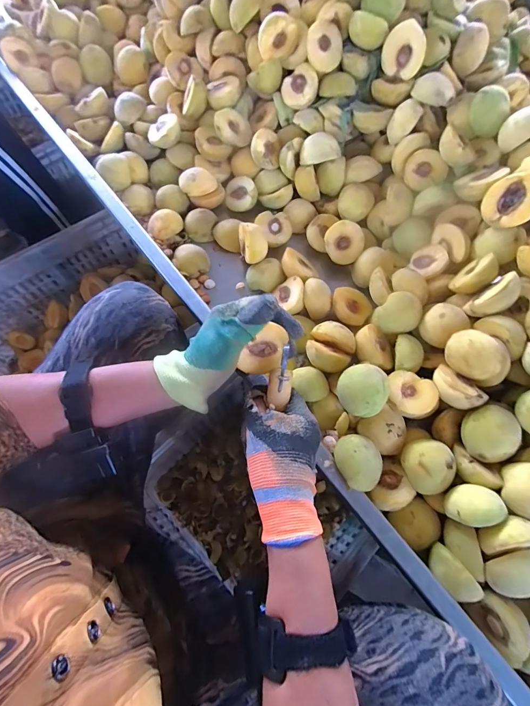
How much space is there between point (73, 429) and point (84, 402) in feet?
0.083

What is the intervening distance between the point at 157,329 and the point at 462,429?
376mm

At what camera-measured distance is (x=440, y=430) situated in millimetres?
419

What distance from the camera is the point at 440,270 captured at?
48.7cm

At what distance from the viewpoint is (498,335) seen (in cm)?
40.2

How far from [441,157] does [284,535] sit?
0.550 meters

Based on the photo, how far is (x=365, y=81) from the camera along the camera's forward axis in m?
0.524

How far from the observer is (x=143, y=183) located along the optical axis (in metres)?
0.577

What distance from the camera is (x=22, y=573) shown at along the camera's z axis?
0.231 meters

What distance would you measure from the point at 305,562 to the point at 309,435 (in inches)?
3.91

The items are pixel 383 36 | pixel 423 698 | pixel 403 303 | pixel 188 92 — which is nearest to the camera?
pixel 423 698

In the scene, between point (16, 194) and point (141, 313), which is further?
point (16, 194)

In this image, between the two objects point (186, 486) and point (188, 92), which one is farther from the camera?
point (186, 486)

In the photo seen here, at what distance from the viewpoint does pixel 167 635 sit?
34.9 centimetres

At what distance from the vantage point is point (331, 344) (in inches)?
17.87

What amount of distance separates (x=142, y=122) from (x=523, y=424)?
73.2 cm

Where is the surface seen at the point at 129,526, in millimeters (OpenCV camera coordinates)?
(-152, 195, 381)

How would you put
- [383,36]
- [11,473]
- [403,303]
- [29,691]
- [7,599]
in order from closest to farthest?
1. [29,691]
2. [7,599]
3. [11,473]
4. [403,303]
5. [383,36]

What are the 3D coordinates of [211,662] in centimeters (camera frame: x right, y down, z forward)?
(-5.2, 30.0, 32.9)

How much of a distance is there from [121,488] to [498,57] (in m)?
0.843

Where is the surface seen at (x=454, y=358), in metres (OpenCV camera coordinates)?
(0.231, 0.006, 0.411)

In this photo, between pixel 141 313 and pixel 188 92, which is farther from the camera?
pixel 188 92

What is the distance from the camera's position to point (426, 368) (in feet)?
1.489
